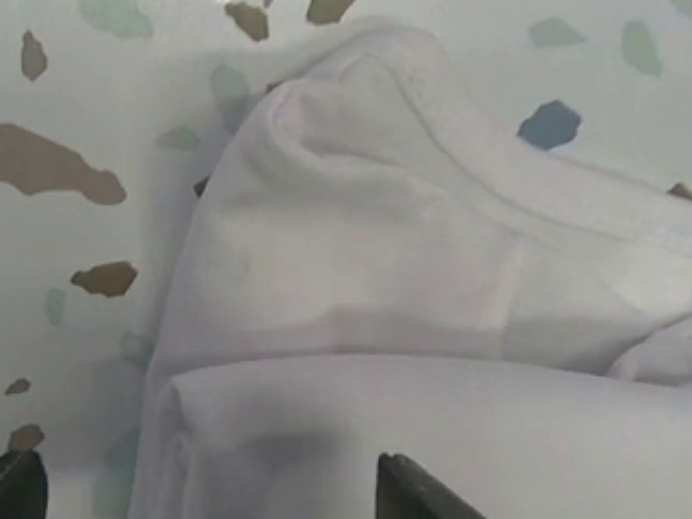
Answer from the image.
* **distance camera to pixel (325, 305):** 19 centimeters.
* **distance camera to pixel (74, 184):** 17 centimeters.
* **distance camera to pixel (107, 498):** 18 centimeters.
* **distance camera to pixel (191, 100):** 17 centimeters.
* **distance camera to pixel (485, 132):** 20 centimeters.
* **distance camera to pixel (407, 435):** 17 centimeters.
